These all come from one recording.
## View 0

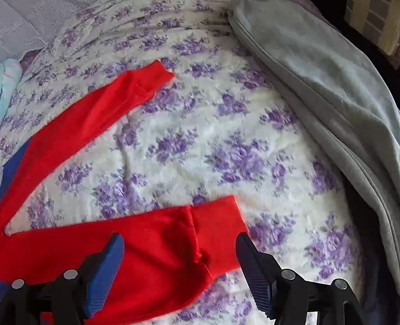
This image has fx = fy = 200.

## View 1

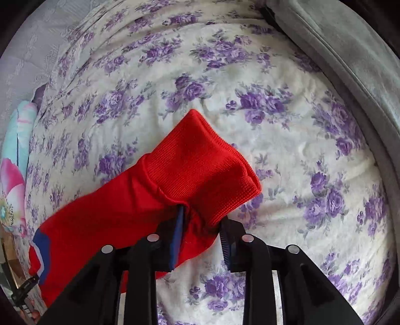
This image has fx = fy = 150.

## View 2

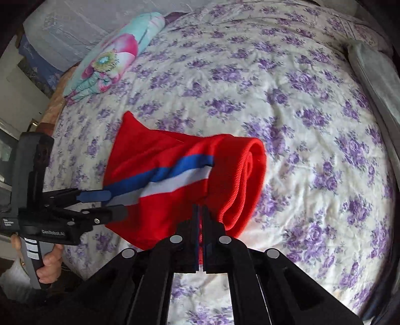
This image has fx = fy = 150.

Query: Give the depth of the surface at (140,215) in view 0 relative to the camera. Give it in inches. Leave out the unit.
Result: 8.5
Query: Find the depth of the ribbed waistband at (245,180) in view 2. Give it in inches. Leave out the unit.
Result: 5.0
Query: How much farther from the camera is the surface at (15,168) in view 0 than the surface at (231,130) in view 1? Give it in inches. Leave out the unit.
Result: 5.7
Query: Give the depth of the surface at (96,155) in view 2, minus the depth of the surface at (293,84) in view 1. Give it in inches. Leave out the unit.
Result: 7.4
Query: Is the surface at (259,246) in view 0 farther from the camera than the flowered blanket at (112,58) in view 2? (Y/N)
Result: N
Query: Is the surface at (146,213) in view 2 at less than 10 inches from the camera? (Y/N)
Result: Y
